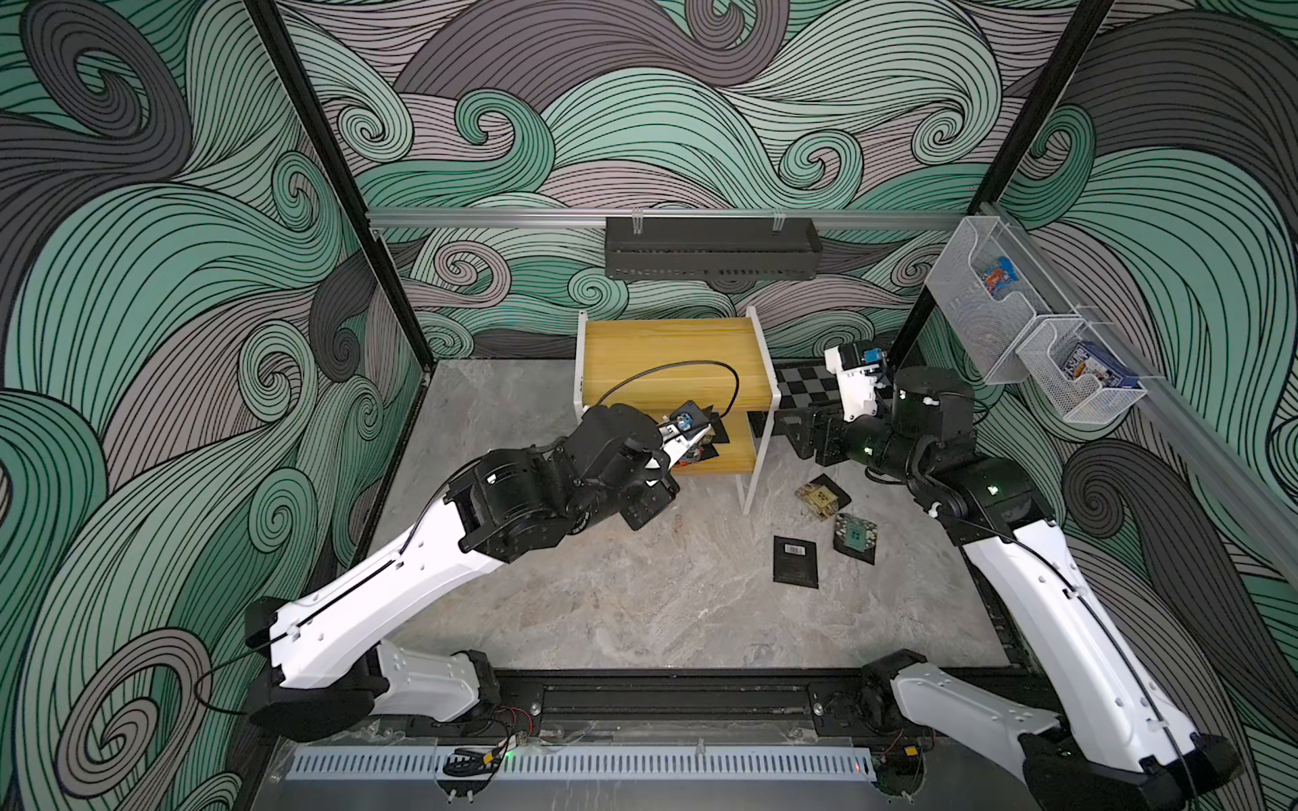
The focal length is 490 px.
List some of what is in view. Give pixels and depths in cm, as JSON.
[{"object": "oolong tea bag on shelf top", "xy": [818, 500], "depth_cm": 97.6}, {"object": "black tea bag with barcode", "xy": [795, 561], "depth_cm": 90.4}, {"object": "jasmine tea bag", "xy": [856, 537], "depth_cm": 92.9}, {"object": "white slotted cable duct", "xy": [733, 760], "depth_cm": 71.0}]
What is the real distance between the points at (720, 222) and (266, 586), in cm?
98.7
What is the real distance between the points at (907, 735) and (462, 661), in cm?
64.7
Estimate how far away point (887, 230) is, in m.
1.018
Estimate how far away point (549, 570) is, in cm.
90.0
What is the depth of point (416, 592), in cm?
38.3
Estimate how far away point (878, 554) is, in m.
0.915
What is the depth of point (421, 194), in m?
0.953
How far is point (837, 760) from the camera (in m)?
0.710
